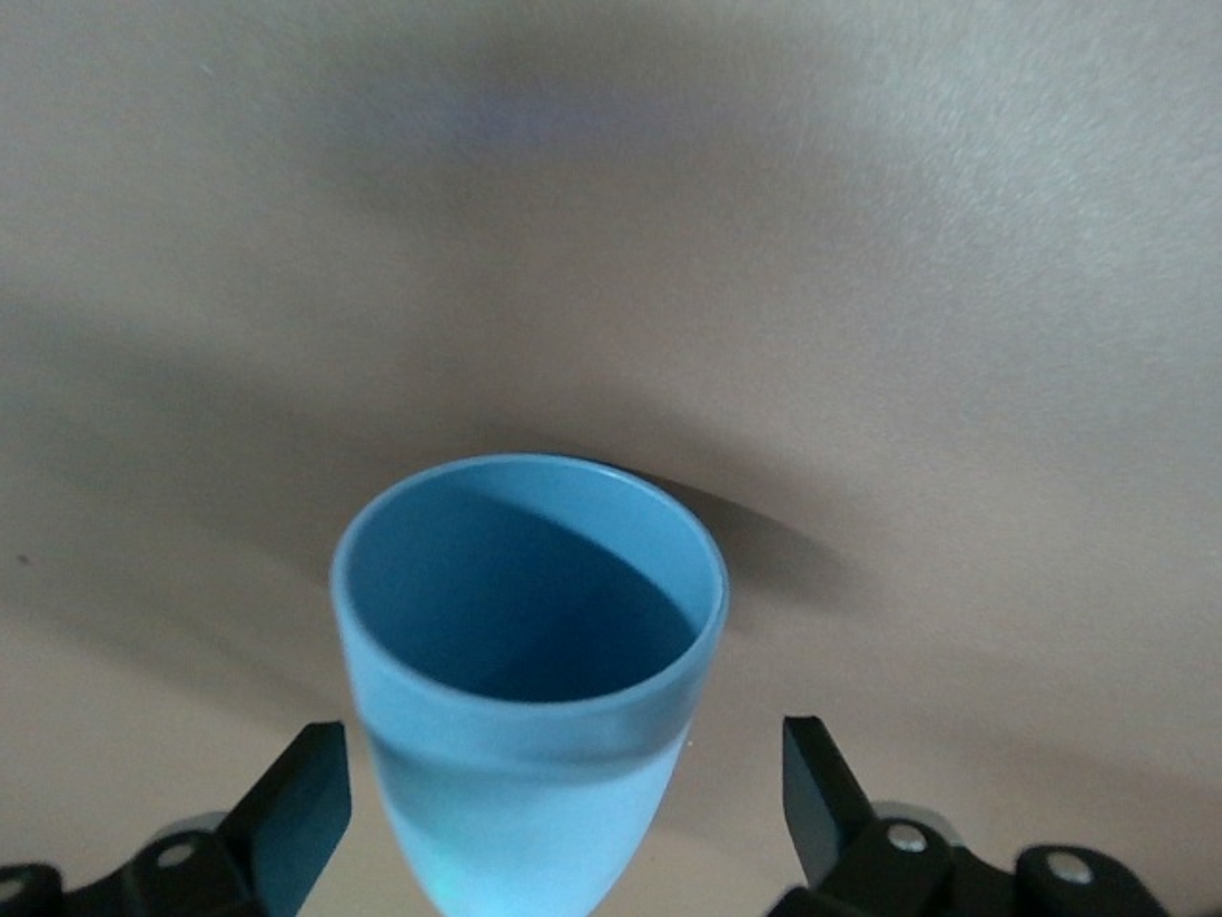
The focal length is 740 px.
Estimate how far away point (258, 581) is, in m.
0.216
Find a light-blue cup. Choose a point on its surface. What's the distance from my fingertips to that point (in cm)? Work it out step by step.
Where the fingertips would meet: pixel (567, 730), depth: about 16.4 cm
Light-blue cup: pixel (531, 600), depth: about 19.4 cm
Forward = object depth - fingertip depth = 19.4 - 16.4 = 3.0 cm
Right of the fingertips: about -1.1 cm
Down from the fingertips: about -2.3 cm
Total distance = sqrt(forward^2 + right^2 + down^2) = sqrt(3.0^2 + (-1.1)^2 + (-2.3)^2) = 3.9 cm
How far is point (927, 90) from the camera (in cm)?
13.6
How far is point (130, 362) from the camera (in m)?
0.189
